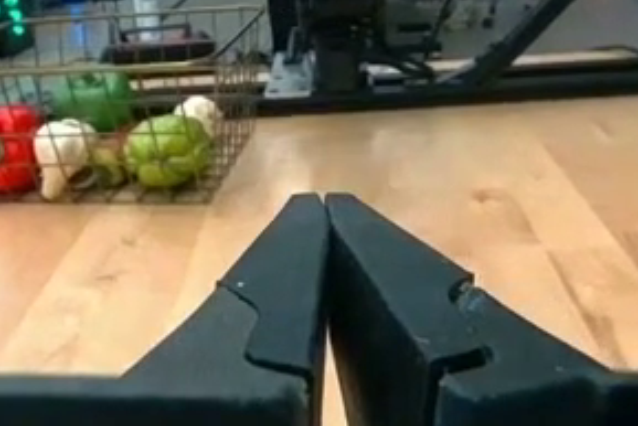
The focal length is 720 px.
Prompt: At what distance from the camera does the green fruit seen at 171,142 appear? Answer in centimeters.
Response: 59.3 cm

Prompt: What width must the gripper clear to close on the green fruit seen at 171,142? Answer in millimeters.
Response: 72 mm

